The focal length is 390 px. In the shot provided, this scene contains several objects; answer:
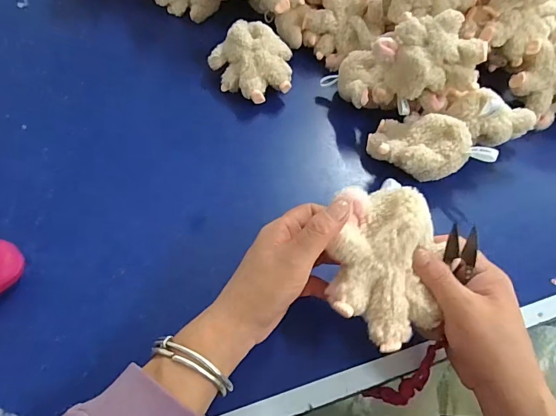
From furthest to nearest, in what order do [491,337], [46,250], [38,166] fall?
[38,166], [46,250], [491,337]

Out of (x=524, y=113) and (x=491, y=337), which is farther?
(x=524, y=113)

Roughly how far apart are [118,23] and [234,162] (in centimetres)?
35.8

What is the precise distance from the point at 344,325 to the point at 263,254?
117mm

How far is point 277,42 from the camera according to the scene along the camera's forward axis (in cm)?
55.1

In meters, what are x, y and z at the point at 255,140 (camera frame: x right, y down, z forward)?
(-0.030, -0.088, 0.508)

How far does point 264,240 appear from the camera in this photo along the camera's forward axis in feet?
1.016

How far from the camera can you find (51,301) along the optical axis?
0.355 metres

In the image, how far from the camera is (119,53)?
23.33 inches

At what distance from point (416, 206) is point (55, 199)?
0.370 m

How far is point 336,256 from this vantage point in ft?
1.014

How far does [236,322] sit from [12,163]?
0.347m

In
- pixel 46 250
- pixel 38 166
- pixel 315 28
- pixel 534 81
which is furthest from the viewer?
pixel 315 28

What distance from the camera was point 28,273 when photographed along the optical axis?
0.369 meters

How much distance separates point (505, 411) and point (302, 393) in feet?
0.491

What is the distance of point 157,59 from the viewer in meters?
0.584

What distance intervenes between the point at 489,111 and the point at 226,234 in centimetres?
32.3

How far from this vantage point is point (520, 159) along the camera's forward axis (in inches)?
20.12

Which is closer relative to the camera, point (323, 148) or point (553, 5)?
point (323, 148)

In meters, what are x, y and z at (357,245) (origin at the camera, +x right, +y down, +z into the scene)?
(0.061, 0.029, 0.300)

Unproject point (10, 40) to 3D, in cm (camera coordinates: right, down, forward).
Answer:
(-40.8, -25.6, 59.7)

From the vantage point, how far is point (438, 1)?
516 millimetres
